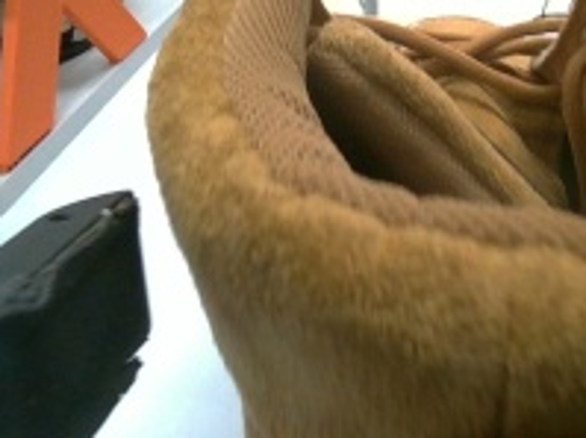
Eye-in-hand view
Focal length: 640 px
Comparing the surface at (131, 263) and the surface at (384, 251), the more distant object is the surface at (131, 263).
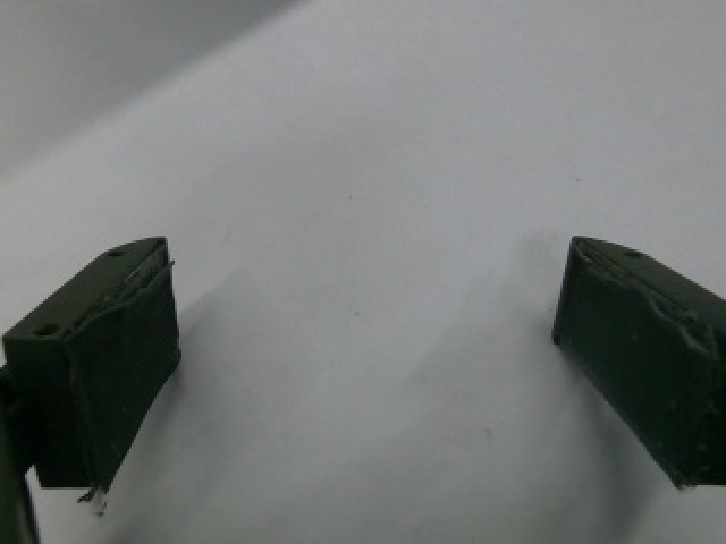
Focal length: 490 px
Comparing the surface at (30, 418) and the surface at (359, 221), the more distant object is the surface at (359, 221).
